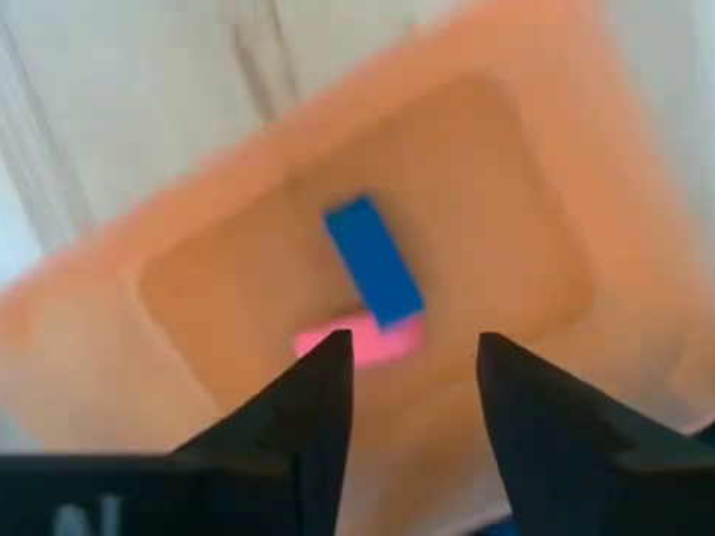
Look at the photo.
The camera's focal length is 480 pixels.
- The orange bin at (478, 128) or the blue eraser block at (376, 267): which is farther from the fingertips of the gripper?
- the orange bin
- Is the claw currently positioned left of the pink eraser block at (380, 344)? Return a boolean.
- false
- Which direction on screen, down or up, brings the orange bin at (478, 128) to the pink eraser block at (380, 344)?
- down
